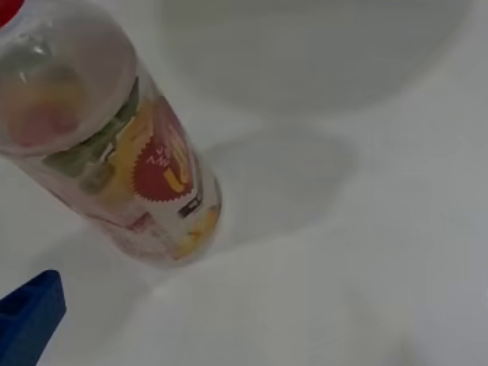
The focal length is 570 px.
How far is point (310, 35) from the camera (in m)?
0.396
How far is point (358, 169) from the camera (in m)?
0.339
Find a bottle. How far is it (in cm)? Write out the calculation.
Location: (70, 98)
Endpoints: (12, 161), (116, 27)
Size in the image = sqrt((116 - 12)^2 + (161 - 27)^2) = 170 px
Real size ≈ 6.3 cm
Distance from the camera = focal length * real size / size in the image = 570 * 6.3 / 170 = 21.1 cm
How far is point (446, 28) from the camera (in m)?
0.380
